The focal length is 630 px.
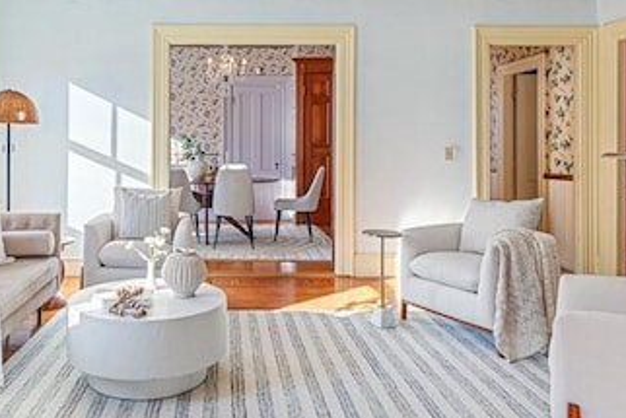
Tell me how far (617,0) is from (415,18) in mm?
1564

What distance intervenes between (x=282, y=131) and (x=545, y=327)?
6209 mm

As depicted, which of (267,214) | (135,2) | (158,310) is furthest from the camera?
(267,214)

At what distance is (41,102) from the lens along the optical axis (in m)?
5.13

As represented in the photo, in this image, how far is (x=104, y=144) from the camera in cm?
525

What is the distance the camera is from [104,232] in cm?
433

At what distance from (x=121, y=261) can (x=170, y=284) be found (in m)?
1.19

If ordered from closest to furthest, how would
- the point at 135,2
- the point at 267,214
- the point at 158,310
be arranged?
the point at 158,310, the point at 135,2, the point at 267,214

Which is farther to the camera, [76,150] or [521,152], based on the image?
[521,152]

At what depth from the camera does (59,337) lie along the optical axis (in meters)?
3.74

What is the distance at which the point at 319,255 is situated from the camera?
671 cm

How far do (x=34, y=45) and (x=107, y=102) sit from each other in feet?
2.62

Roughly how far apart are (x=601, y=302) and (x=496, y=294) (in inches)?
37.7

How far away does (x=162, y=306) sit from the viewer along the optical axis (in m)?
2.98

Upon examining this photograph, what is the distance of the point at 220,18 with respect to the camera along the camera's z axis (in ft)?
17.2

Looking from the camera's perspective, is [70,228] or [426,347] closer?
[426,347]

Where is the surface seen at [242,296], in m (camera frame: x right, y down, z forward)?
(-0.56, 0.66, 4.92)

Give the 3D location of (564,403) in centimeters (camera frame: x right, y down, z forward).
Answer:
(82, 63, 234)

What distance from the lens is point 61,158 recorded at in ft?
17.1

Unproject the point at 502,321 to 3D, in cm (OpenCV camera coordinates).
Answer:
(100, 59, 371)

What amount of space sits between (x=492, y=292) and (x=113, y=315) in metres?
2.10

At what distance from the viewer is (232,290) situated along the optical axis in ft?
16.8

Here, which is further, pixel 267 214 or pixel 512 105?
pixel 267 214
